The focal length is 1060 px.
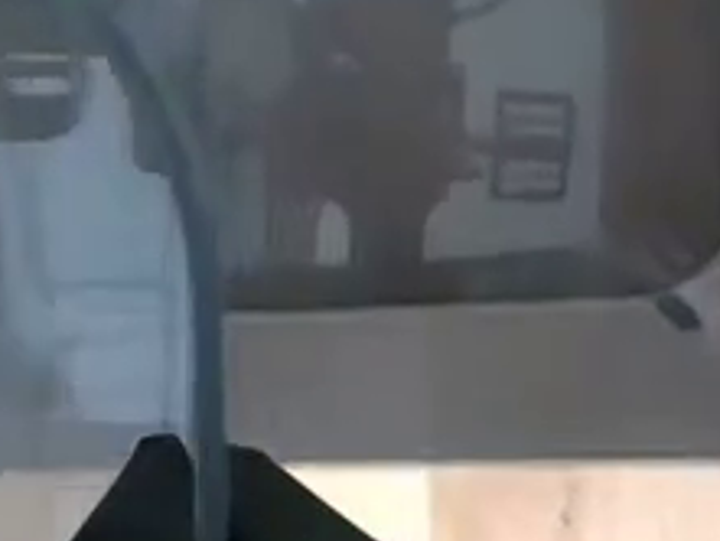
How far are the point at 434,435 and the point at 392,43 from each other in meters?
0.100

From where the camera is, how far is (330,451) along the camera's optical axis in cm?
28.6

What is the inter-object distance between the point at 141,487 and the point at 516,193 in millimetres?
198

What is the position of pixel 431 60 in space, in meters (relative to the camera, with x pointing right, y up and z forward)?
(0.016, 0.051, 0.268)

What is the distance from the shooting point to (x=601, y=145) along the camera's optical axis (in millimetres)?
273

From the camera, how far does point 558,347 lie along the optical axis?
282 mm

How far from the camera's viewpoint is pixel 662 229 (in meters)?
0.278

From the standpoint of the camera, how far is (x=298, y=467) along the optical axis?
0.942ft

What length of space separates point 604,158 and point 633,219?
0.055 feet

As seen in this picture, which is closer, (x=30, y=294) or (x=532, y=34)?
(x=30, y=294)

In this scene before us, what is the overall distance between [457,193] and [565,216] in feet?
0.085

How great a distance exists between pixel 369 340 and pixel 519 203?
0.050 meters

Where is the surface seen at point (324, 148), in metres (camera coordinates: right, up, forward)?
(-0.010, 0.031, 0.272)

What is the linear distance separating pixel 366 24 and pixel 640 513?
0.463 ft

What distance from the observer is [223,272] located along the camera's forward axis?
0.910ft

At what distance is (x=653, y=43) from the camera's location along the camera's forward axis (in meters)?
0.270

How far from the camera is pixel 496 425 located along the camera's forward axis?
28.6cm

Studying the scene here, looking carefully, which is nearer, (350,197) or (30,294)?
(30,294)

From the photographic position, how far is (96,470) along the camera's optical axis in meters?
0.222

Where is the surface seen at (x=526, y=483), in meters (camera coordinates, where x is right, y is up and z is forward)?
(0.041, -0.055, 0.288)
